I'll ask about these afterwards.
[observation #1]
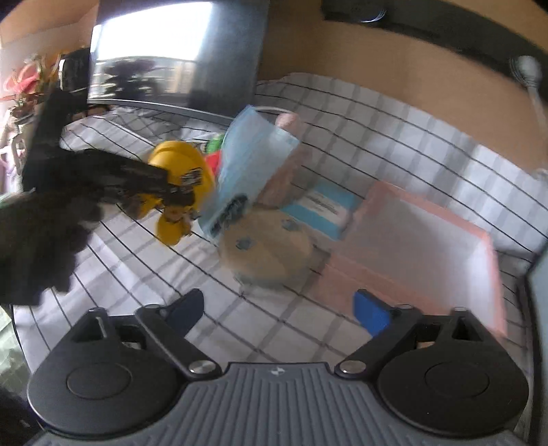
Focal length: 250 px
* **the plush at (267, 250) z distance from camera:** 27 cm
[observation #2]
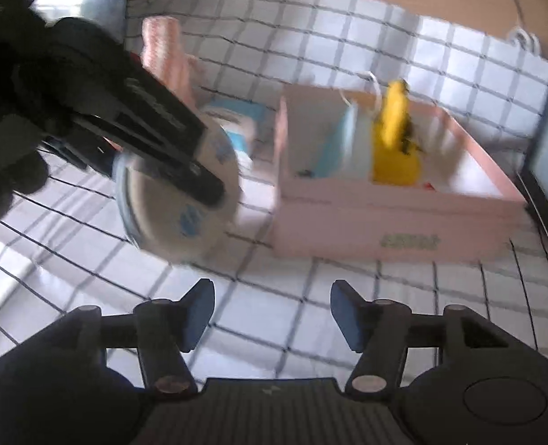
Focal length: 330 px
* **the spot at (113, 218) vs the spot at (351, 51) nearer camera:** the spot at (113, 218)
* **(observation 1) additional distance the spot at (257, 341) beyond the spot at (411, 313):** 15 cm
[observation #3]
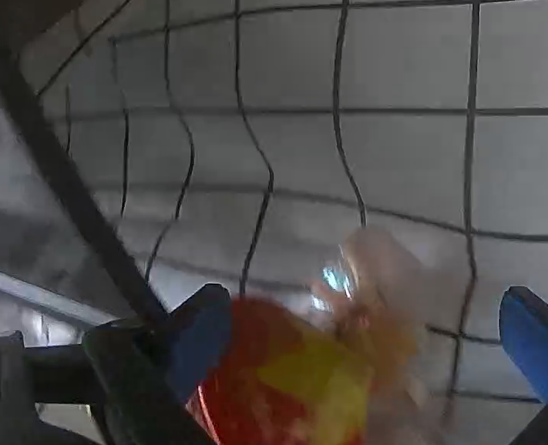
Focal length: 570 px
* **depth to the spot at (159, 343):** 10 cm
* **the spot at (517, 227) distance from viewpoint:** 19 cm
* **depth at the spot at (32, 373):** 8 cm
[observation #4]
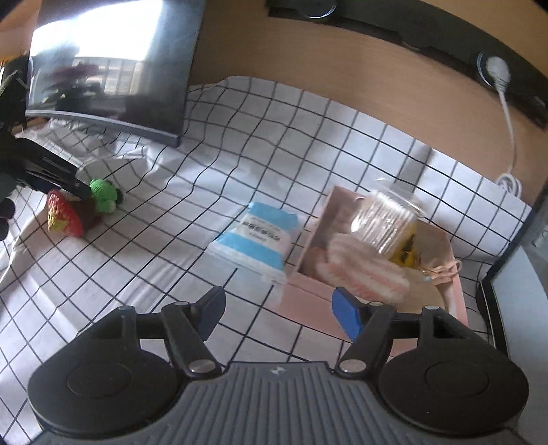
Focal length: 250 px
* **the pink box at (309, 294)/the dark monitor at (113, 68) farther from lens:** the dark monitor
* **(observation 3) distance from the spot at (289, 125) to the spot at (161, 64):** 8 cm
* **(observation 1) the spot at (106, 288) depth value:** 25 cm
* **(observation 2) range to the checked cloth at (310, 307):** 20 cm
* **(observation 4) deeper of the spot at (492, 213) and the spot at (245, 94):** the spot at (245, 94)
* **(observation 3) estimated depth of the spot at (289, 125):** 23 cm
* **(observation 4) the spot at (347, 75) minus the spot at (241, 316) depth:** 9 cm
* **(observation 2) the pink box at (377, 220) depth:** 22 cm
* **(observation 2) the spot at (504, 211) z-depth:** 21 cm
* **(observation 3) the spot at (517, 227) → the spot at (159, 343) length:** 14 cm
